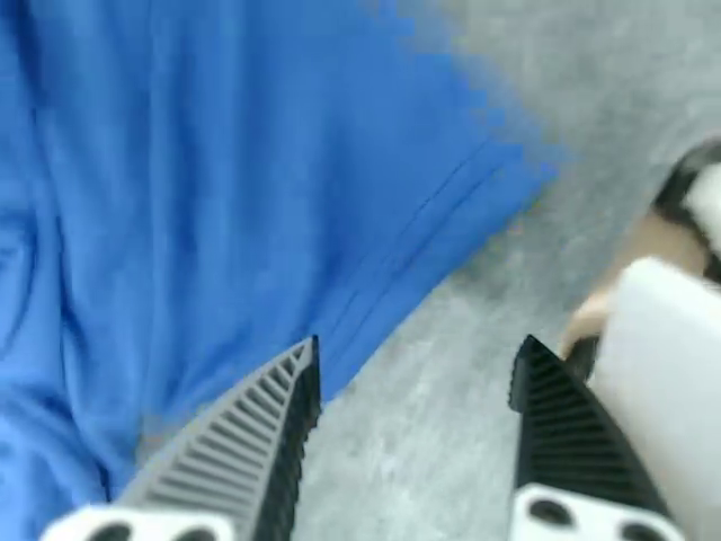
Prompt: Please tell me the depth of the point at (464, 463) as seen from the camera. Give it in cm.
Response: 15.9 cm

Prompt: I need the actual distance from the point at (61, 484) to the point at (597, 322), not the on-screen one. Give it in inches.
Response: 6.5 in

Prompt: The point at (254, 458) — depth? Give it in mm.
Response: 89 mm

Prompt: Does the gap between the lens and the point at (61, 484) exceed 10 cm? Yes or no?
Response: yes

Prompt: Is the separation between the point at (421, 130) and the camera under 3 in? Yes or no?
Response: no

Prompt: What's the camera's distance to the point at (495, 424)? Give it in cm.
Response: 15.5 cm

